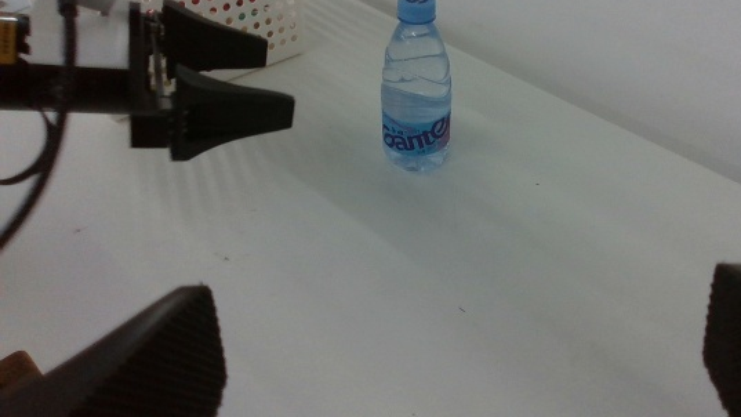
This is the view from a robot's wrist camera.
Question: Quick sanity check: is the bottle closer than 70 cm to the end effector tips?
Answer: yes

